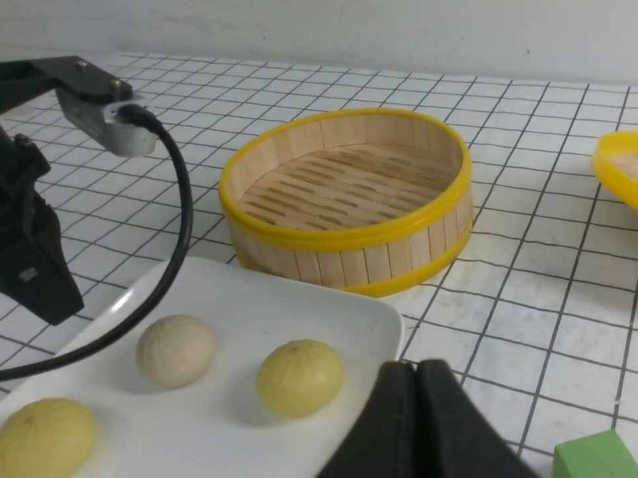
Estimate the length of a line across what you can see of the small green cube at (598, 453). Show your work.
Actual size ≈ 3.9 cm
Edges: (553, 453), (631, 453)
Size in the image = 631 − 553 = 78 px
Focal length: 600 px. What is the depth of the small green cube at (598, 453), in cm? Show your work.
Depth = focal length × actual size ÷ size in the image = 600 × 3.9 ÷ 78 = 30.0 cm
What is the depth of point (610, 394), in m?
0.392
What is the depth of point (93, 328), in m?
0.460
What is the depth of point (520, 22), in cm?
78.8
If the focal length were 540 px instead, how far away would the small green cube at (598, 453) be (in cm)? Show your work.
Depth = focal length × actual size ÷ size in the image = 540 × 3.9 ÷ 78 = 27.0 cm
